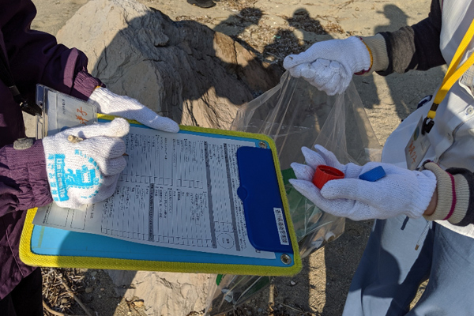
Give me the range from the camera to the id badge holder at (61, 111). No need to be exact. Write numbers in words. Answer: seventy-three centimetres
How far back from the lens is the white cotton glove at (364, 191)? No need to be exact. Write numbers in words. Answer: seventy-three centimetres
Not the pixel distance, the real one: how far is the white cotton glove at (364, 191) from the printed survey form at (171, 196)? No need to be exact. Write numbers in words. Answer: twenty-five centimetres
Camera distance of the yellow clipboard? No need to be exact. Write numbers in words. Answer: sixty-nine centimetres
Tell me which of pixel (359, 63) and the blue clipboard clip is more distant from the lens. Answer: pixel (359, 63)
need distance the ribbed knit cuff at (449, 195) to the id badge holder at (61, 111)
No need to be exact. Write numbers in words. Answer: fifty-two centimetres
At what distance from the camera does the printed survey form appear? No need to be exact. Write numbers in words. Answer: seventy-five centimetres
